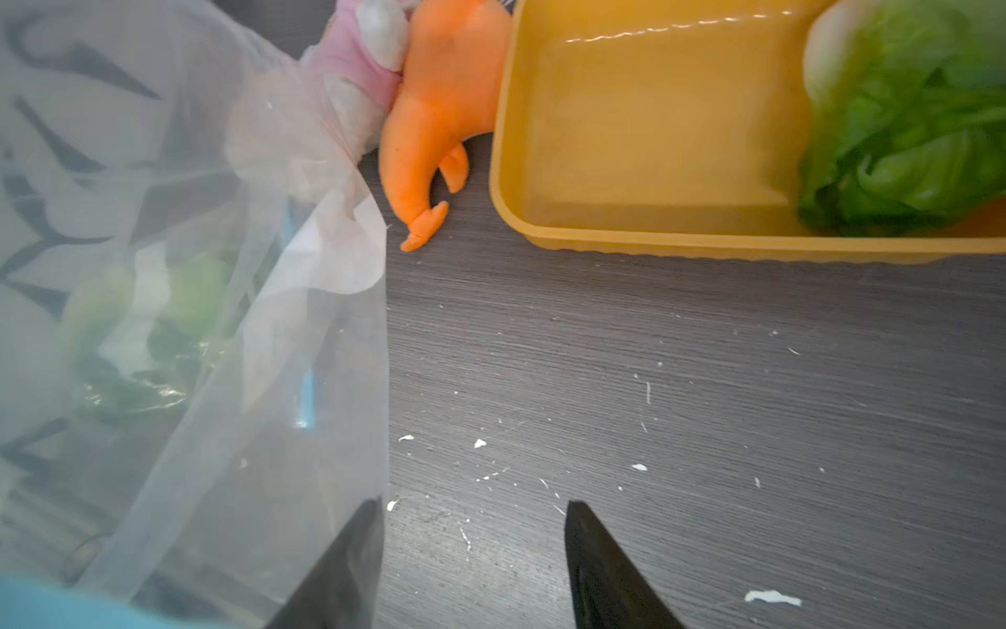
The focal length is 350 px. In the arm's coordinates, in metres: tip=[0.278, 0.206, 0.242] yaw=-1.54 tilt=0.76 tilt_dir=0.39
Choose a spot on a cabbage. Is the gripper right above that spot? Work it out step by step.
Cabbage: pixel (903, 166)
Spot straight below the gripper: (567, 444)
Error right in the image ≈ 0.197 m
Error up in the image ≈ 0.151 m
Image right, in the arm's axes = (cos(yaw), sin(yaw)) = (cos(-1.54), sin(-1.54)) = (0.031, -1.000)
Image up, in the arm's axes = (-sin(yaw), cos(yaw)) = (1.000, 0.031)
Move = error right · image right + error up · image up = 0.197 · (0.031, -1.000) + 0.151 · (1.000, 0.031) = (0.157, -0.192) m
Target = tip + move = (0.278, 0.206) + (0.157, -0.192) = (0.435, 0.014) m
Distance to move = √(0.157² + (-0.192)²) = 0.248 m
Lined up (within 0.02 m)? 0.248 ≥ 0.02, so no
